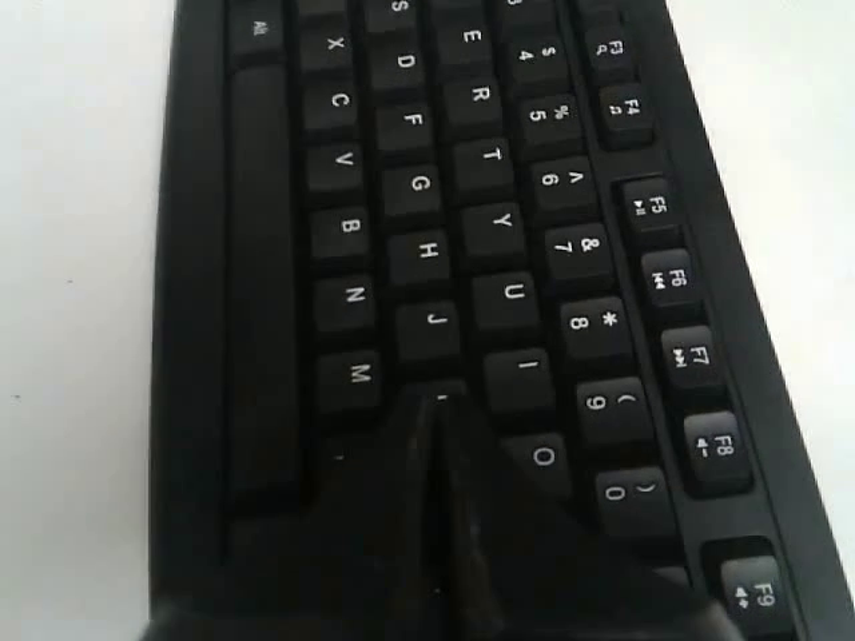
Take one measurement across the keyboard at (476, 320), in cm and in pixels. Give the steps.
Actual span ≈ 14.5 cm
Edges: (155, 320), (763, 320)
Apparent span = 763 − 155 = 608 px
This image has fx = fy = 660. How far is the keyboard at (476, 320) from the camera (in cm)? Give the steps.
Distance = focal length × actual span / apparent span = 660 × 14.5 / 608 = 15.7 cm
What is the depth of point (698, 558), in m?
0.133
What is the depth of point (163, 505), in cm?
14.8
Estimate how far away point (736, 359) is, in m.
0.146
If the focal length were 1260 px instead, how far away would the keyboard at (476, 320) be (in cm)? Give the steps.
Distance = focal length × actual span / apparent span = 1260 × 14.5 / 608 = 30.0 cm
